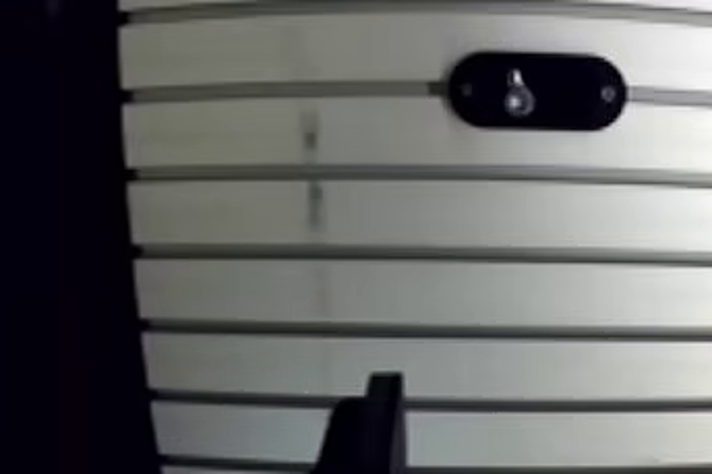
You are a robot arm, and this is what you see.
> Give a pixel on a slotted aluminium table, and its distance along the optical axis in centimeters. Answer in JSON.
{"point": [621, 294], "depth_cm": 49.6}
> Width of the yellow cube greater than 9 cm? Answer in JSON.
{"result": null}
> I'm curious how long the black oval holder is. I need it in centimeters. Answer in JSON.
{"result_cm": 10.8}
